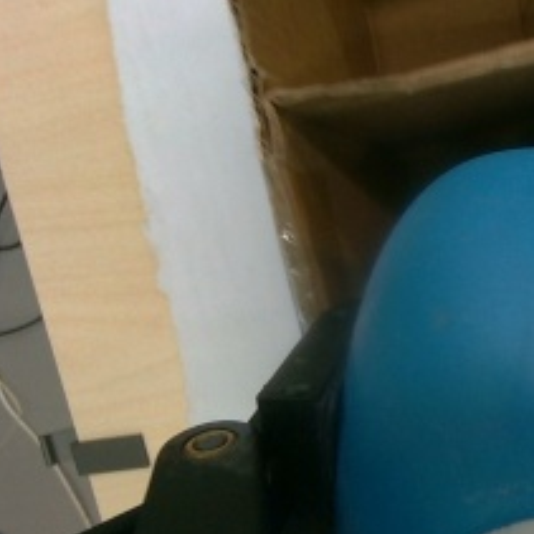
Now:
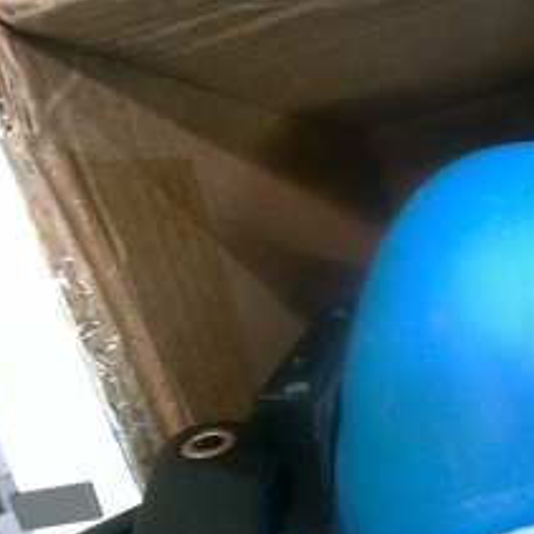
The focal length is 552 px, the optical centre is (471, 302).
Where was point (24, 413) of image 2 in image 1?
[90, 372]
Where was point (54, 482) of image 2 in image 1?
[109, 432]
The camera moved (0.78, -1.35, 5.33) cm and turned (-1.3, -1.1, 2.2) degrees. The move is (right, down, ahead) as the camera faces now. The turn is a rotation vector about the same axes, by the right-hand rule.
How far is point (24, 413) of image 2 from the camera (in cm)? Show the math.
In image 1: (90, 372)
Lens distortion: too large to triangulate
Estimated depth ≈ 27.3 cm
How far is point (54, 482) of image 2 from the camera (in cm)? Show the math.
In image 1: (109, 432)
Lens distortion: small
With the camera's turn undone = (109, 432) rotated by (1.3, 1.1, -2.2) degrees = (131, 431)
Shift in x = 131 - 54 = 77 px
Pixels from centre = 131 - 471 = -340 px
Depth = (focal length * move right - pixels from centre * move ahead) / shift = (552 * 0.78 - (-340) * 5.33) / 77 = (430.56 - (-1812.2)) / 77 = 2242.76 / 77 = 29.1 cm
